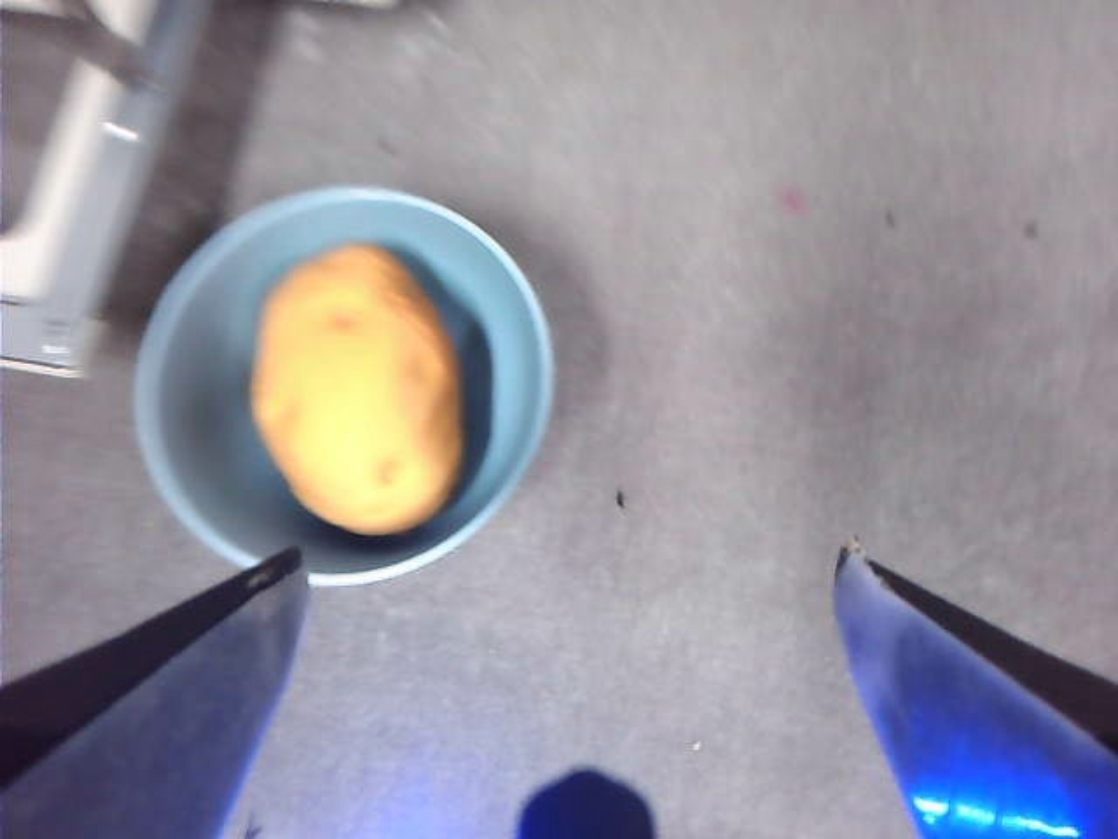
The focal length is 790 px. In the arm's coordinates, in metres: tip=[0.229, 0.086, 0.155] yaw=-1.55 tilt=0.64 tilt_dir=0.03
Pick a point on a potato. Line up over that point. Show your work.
Potato: pixel (355, 371)
Where the gripper would land: (570, 602)
Error right in the image ≈ -0.066 m
Error up in the image ≈ 0.065 m
Image right, in the arm's axes = (cos(yaw), sin(yaw)) = (cos(-1.55), sin(-1.55)) = (0.021, -1.000)
Image up, in the arm's axes = (-sin(yaw), cos(yaw)) = (1.000, 0.021)
Move = error right × image right + error up × image up = -0.066 × (0.021, -1.000) + 0.065 × (1.000, 0.021) = (0.064, 0.067) m
Target = tip + move = (0.229, 0.086) + (0.064, 0.067) = (0.293, 0.153) m
Length of the move = √(0.064² + 0.067²) = 0.093 m
Lined up before the move (within 0.02 m)? 0.093 ≥ 0.02, so no
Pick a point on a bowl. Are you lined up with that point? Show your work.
Bowl: pixel (212, 467)
Where the gripper would land: (570, 602)
Error right in the image ≈ -0.112 m
Error up in the image ≈ 0.039 m
Image right, in the arm's axes = (cos(yaw), sin(yaw)) = (cos(-1.55), sin(-1.55)) = (0.021, -1.000)
Image up, in the arm's axes = (-sin(yaw), cos(yaw)) = (1.000, 0.021)
Move = error right × image right + error up × image up = -0.112 × (0.021, -1.000) + 0.039 × (1.000, 0.021) = (0.037, 0.113) m
Target = tip + move = (0.229, 0.086) + (0.037, 0.113) = (0.266, 0.199) m
Length of the move = √(0.037² + 0.113²) = 0.119 m
Lined up (within 0.02 m)? 0.119 ≥ 0.02, so no
